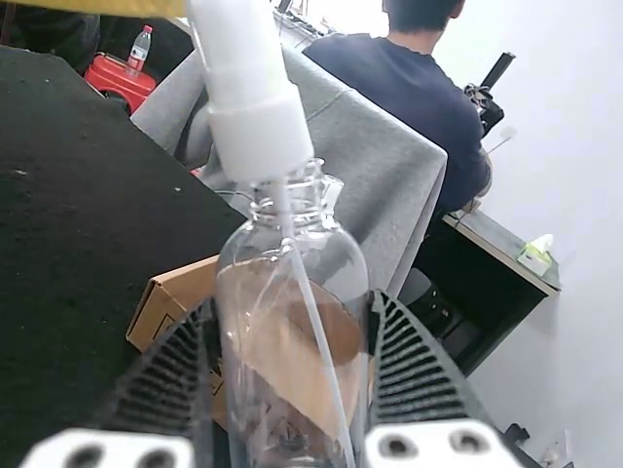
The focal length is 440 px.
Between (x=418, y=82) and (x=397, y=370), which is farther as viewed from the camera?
(x=418, y=82)

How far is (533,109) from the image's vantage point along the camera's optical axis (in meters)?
1.38

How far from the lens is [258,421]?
0.415 feet

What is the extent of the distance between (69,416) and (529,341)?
133.2cm

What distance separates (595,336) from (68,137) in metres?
1.33

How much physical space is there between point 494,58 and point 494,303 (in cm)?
79.4

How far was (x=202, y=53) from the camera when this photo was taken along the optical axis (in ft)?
0.34

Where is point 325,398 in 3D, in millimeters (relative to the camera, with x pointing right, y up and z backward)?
(6, -48, -124)

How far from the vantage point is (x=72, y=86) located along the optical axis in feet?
1.81

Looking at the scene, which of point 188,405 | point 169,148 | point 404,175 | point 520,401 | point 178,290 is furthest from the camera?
point 520,401

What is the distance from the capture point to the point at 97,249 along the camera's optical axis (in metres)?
0.35

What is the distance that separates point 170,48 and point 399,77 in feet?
3.12

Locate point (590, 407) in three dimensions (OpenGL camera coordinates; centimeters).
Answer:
(75.9, -47.4, -117.3)

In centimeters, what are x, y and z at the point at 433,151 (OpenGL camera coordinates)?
(17.3, 10.3, -59.4)

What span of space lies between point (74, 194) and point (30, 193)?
1.44 inches

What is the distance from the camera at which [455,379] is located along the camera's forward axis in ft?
0.32

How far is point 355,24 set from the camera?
158.0cm

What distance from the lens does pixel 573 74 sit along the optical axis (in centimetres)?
135.2

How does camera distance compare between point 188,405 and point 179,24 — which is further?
point 179,24

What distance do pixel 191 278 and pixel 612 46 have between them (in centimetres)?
154.2

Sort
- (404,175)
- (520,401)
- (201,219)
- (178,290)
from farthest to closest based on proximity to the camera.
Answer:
(520,401)
(404,175)
(201,219)
(178,290)

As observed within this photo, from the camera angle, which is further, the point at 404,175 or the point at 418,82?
the point at 418,82

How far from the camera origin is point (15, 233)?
315mm
